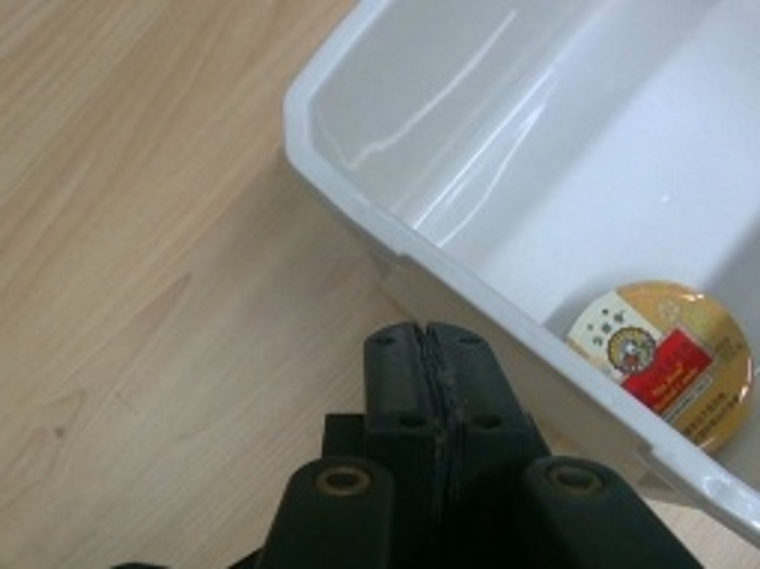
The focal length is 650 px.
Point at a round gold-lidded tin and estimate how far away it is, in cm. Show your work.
Location: (657, 335)
Edges: (607, 295), (748, 406)
Apparent size = sqrt((748 - 607)^2 + (406 - 295)^2) = 179 px
Real size ≈ 6.4 cm
Distance = focal length * real size / apparent size = 650 * 6.4 / 179 = 23.2 cm
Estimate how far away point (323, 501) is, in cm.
7.2
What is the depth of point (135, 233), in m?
0.305
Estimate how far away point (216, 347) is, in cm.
29.1
